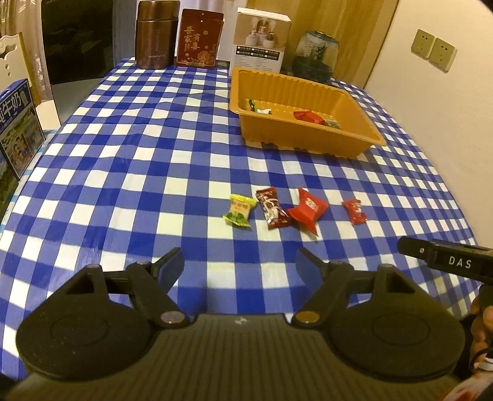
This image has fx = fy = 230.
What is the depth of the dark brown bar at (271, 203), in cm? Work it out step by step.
True span ≈ 5.2 cm
Opposite edges: (266, 188), (281, 227)
Span in the image = √((281 - 266)² + (227 - 188)²) = 42 px
Distance from the camera = focal length · true span / span in the image = 230 · 5.2 / 42 = 28.5 cm
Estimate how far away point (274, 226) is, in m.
0.260
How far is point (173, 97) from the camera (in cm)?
42.2
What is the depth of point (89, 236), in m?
0.206
